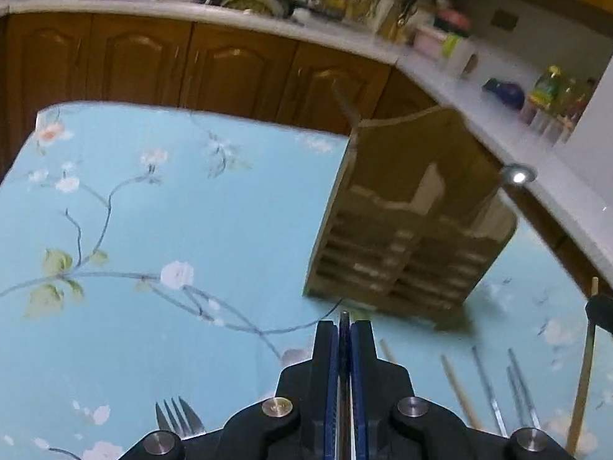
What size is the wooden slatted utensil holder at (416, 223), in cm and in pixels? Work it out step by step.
Actual span ≈ 19.1 cm
Edges: (391, 313), (453, 110)
Apparent span = √((453 − 391)² + (313 − 110)²) = 212 px
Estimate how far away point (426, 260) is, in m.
0.314
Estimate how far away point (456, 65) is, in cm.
137.6
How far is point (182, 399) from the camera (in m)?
0.227
